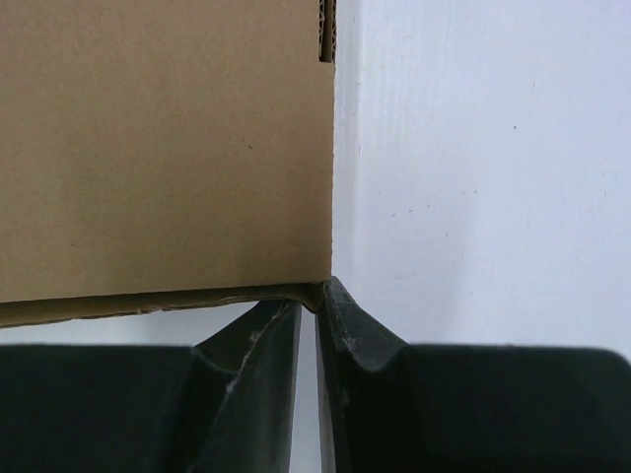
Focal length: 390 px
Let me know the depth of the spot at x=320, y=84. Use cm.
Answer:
10.6
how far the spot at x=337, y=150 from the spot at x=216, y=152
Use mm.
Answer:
75
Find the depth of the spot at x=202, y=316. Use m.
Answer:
0.173
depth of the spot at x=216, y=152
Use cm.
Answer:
10.5
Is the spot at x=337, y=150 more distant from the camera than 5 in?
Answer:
yes
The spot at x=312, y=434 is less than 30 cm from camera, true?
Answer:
yes
